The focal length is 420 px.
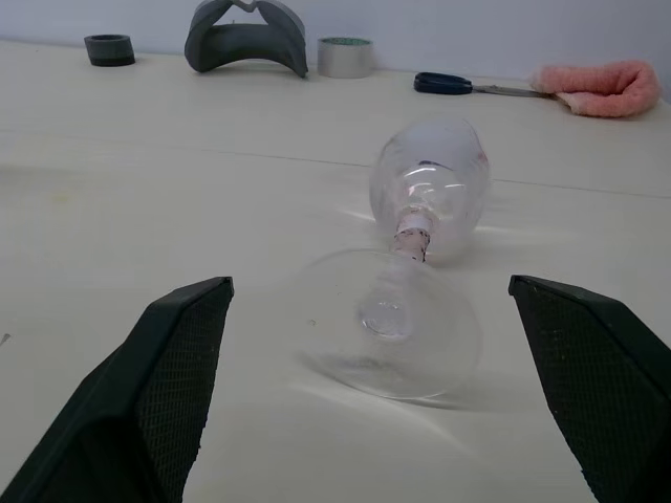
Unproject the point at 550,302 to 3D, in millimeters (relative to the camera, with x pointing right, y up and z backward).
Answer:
(46, -10, -85)

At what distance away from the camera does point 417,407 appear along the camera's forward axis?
15.8 cm

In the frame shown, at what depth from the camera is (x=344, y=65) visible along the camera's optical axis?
1.880 feet

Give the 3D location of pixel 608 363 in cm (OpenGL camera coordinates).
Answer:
(4.6, -1.8, -6.8)

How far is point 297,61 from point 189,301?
54.8 centimetres

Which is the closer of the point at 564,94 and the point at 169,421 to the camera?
the point at 169,421

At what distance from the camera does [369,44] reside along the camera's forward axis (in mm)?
578

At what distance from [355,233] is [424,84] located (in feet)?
1.218

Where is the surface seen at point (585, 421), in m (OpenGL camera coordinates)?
(0.046, -0.030, -0.073)

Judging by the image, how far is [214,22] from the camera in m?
0.528

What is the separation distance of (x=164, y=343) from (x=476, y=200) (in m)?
0.197

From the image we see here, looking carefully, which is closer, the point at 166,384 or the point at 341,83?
the point at 166,384

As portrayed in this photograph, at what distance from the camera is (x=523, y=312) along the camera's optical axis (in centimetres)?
9.8

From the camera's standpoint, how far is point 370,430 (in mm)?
149

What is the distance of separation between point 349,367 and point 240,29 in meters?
0.541

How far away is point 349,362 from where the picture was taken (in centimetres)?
17.4

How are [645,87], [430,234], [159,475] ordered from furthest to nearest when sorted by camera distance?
[645,87] → [430,234] → [159,475]

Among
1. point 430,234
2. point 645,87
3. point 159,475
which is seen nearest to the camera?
point 159,475

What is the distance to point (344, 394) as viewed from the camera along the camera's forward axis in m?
0.162

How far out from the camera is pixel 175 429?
0.068 m

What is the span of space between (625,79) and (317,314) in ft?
1.767

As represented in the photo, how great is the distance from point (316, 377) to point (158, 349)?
11.1 cm
